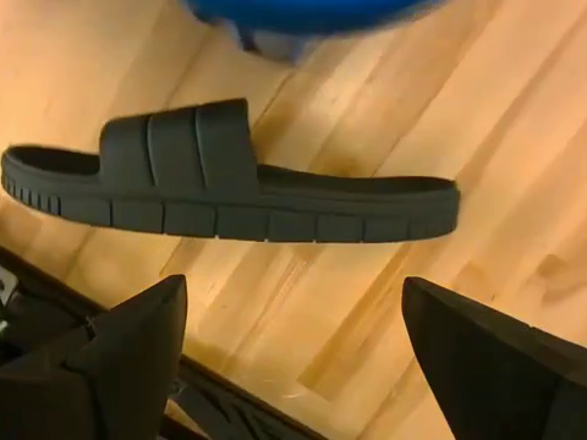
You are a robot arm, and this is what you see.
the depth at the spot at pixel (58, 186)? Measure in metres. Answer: 0.174 metres
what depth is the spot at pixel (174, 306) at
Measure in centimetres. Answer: 8.9 centimetres
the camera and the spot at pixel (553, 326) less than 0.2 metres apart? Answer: no
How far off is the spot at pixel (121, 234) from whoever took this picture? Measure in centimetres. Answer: 26.0 centimetres
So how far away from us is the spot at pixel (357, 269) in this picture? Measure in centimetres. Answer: 27.2 centimetres
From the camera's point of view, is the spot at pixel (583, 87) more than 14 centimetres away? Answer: yes
